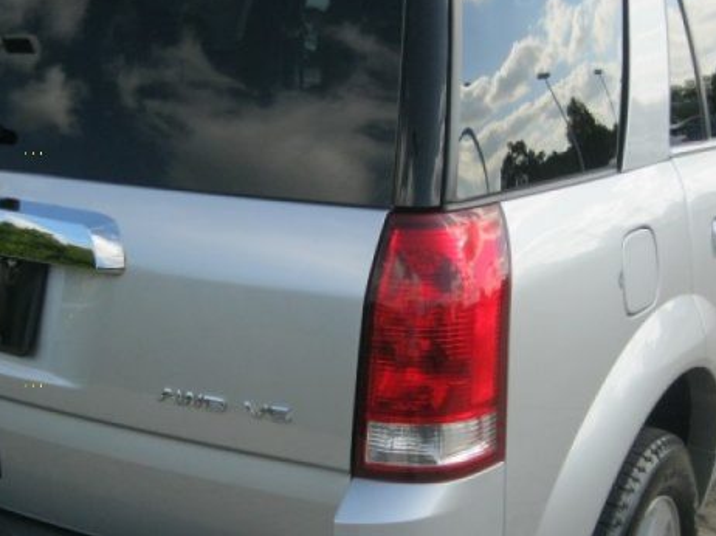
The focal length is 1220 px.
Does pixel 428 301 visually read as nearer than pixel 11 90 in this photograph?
Yes

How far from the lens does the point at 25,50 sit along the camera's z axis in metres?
2.25

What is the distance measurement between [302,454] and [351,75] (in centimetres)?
62

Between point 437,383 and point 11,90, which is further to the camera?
point 11,90

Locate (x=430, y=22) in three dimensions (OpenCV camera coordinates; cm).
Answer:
(12, -39, 197)

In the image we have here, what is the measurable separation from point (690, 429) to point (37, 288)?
1643mm

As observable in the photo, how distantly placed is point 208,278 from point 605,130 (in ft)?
3.10

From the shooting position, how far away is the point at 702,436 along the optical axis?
2.94 meters

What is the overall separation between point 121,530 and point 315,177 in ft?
2.32

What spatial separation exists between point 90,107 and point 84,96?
0.03 m

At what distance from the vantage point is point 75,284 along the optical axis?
204 centimetres

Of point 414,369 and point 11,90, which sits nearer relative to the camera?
point 414,369

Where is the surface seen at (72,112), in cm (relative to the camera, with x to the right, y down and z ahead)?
(-50, -27, 216)

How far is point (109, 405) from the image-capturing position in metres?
2.05

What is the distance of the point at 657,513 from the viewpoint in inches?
101

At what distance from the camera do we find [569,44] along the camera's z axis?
2367 mm

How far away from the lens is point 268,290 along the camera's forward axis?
6.24 feet

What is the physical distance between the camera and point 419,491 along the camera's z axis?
1.88 metres

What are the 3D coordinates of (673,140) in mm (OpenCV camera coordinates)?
(705, -285, 2757)

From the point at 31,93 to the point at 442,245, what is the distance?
84 centimetres

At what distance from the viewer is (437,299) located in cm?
189
